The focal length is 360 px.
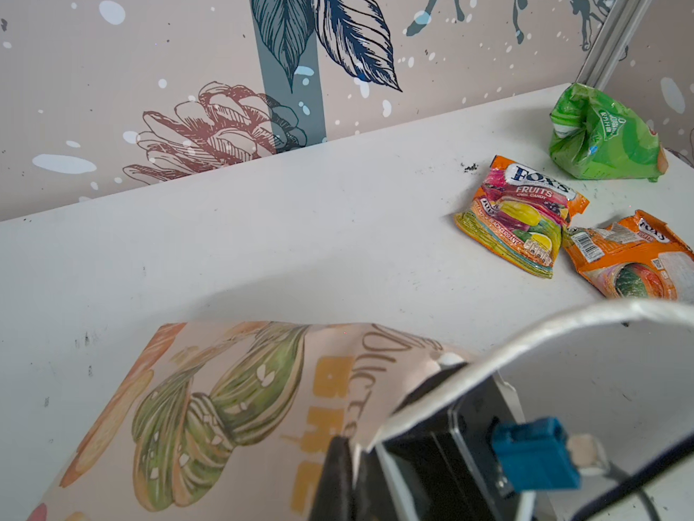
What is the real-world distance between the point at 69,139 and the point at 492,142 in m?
0.61

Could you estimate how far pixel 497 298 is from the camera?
420 millimetres

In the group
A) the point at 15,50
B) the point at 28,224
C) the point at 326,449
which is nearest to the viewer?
the point at 326,449

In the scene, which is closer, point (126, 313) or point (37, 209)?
point (126, 313)

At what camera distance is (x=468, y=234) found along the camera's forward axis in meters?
0.47

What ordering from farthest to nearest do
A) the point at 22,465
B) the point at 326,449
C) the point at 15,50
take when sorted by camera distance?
the point at 15,50 > the point at 22,465 > the point at 326,449

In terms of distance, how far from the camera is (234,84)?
1.611ft

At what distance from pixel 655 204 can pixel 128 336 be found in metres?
0.70

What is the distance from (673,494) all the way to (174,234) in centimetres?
57.1

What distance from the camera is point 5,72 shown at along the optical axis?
38.9cm

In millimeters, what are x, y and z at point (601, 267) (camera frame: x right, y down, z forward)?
(292, 7, 409)

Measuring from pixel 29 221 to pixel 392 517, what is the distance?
1.975 ft

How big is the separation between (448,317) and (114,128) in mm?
479

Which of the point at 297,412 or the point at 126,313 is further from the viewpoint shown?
the point at 126,313

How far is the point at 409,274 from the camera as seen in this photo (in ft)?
1.44

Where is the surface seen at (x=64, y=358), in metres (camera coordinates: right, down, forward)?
(-0.289, 0.093, 0.372)

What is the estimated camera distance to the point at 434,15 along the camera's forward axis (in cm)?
53.2

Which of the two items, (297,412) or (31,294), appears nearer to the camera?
(297,412)

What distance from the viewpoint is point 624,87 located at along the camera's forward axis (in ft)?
2.23

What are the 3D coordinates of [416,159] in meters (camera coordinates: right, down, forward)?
(0.110, -0.150, 0.564)

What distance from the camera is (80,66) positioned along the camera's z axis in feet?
1.35

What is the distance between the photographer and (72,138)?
458mm

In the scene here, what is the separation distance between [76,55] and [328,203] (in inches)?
13.08
